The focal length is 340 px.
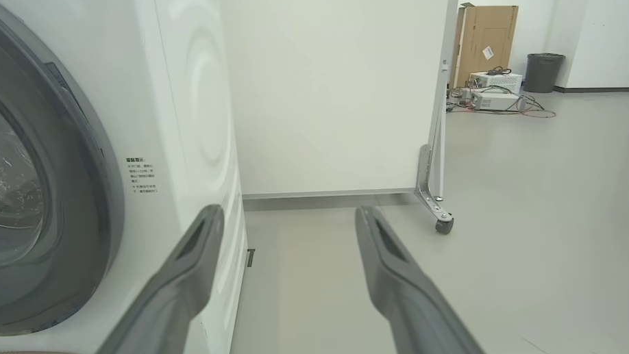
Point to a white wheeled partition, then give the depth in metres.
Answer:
(338,61), 1.011 metres

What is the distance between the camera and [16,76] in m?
0.28

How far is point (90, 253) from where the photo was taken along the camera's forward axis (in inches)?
14.47

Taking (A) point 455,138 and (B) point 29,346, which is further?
(A) point 455,138

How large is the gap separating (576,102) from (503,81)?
20.19 inches

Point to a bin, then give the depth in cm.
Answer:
(543, 72), 284.4 cm

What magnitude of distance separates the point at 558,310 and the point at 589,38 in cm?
263.0

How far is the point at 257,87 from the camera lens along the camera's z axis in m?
1.02

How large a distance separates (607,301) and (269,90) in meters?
1.01

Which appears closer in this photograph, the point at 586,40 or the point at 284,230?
the point at 284,230

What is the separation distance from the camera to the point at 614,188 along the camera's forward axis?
137.2 centimetres

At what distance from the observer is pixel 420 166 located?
117.9cm

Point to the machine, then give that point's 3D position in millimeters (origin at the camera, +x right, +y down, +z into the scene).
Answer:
(168, 109), at (-167, -78, 379)

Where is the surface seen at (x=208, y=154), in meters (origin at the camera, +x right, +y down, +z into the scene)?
(-0.176, -0.039, 0.554)

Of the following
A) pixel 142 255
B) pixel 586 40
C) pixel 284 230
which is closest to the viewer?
pixel 142 255

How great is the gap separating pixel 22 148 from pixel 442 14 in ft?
3.29

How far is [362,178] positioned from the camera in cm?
117.8

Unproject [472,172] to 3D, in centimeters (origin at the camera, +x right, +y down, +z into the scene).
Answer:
(66.9, -1.9, 154.1)

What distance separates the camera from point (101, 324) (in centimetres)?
46.6

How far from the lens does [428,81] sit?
1.06m
